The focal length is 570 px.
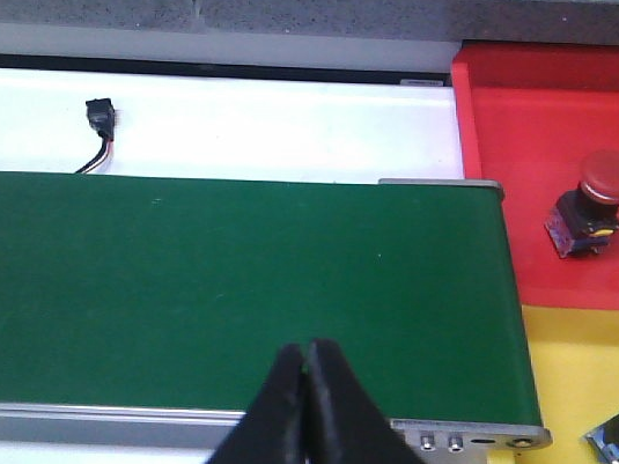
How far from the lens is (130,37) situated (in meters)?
0.498

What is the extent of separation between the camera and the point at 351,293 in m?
0.319

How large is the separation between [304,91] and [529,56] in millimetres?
191

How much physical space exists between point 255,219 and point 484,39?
0.854 feet

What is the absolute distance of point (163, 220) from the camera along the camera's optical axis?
34.5 cm

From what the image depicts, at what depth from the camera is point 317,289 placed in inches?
12.59

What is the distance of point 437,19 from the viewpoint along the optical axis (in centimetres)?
45.1

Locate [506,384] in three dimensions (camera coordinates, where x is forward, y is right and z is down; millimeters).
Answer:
(289, 99, 77)

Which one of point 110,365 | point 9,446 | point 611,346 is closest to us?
point 110,365

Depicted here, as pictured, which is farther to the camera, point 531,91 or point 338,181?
point 531,91

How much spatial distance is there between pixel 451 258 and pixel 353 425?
0.857 feet

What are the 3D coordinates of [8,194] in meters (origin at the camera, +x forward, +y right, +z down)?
(0.355, -0.187, -0.023)

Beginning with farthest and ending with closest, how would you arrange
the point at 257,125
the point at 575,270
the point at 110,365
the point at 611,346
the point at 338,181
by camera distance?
1. the point at 257,125
2. the point at 338,181
3. the point at 575,270
4. the point at 611,346
5. the point at 110,365

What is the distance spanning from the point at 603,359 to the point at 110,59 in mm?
468

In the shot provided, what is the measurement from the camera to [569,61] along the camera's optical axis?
19.03 inches

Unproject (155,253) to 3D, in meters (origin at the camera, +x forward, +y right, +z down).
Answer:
(0.332, -0.090, 0.013)

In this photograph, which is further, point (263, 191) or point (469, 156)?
point (469, 156)

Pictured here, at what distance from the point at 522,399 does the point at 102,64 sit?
1.475 feet

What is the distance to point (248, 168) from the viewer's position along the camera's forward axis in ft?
1.510

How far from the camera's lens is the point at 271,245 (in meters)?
0.336

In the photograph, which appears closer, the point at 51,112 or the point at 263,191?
the point at 263,191

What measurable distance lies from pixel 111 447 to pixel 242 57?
340 mm

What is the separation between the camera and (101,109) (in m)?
0.477
